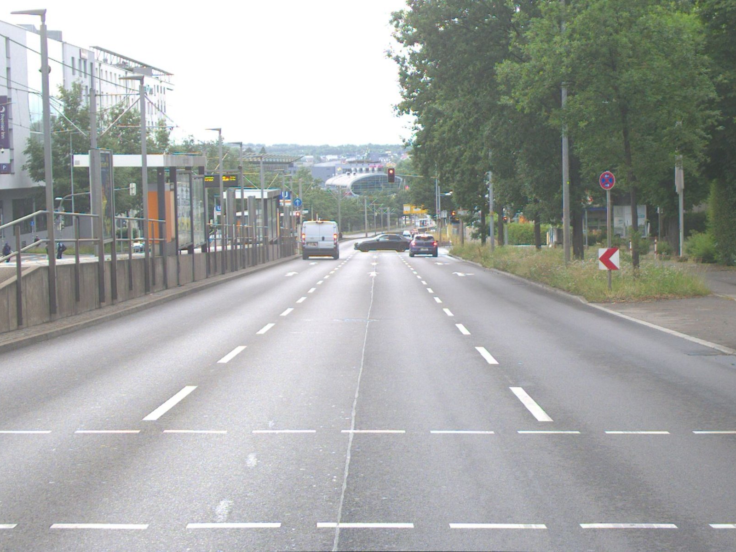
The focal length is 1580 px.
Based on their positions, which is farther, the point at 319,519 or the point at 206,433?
the point at 206,433

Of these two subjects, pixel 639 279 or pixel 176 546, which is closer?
pixel 176 546

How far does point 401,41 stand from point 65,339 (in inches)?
1100

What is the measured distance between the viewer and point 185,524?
8.53 metres

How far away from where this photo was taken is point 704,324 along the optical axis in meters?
27.3

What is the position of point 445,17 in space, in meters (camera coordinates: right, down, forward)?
(2.23, -7.42, 45.41)

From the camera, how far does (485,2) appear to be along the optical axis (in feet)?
158

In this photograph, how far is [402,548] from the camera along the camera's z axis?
7885 mm

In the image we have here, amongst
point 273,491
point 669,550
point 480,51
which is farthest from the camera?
point 480,51

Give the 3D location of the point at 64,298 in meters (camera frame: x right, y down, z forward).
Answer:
(-5.10, 0.38, 26.59)

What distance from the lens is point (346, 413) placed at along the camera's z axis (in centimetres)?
1416

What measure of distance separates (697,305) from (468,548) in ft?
87.9

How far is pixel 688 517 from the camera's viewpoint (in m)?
8.80

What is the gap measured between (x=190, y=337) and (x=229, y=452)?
1255 cm

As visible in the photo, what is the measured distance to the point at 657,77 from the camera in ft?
121

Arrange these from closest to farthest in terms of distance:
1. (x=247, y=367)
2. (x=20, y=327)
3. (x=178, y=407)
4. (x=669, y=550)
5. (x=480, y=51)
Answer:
1. (x=669, y=550)
2. (x=178, y=407)
3. (x=247, y=367)
4. (x=20, y=327)
5. (x=480, y=51)

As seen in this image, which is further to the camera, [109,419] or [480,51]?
[480,51]

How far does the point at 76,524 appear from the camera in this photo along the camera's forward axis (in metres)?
8.63

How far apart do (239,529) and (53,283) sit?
18.0 metres

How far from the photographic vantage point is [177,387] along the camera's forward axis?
643 inches

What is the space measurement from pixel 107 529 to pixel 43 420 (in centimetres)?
507

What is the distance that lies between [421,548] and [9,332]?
52.4 feet

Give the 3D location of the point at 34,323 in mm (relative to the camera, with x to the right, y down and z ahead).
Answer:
(-5129, 722, 24335)
